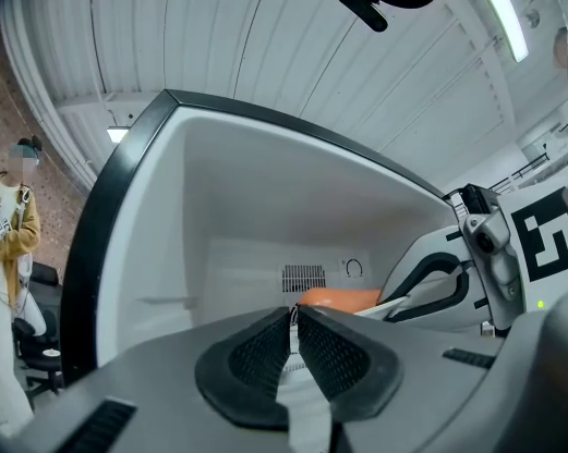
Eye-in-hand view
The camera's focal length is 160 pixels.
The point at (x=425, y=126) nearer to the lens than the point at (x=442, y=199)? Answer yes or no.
No
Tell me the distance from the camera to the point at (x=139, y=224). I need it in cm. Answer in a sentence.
The estimated depth of the point at (x=139, y=224) from the camera is 6.6 cm.
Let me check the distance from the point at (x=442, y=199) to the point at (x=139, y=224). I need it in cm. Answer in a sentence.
The distance from the point at (x=442, y=199) to the point at (x=139, y=224) is 33.1 cm.
